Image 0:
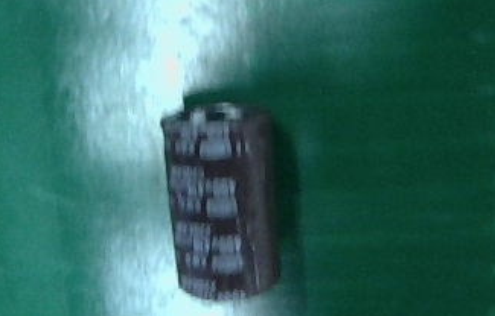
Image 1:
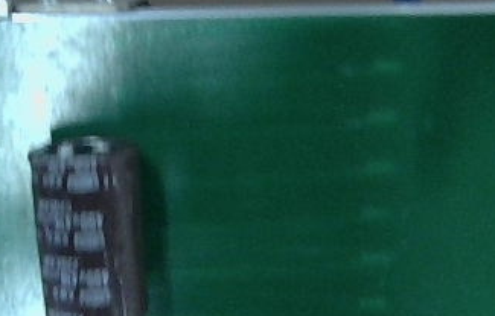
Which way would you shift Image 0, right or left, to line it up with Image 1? Left.
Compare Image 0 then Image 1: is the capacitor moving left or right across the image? Left.
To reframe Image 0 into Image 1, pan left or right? Right.
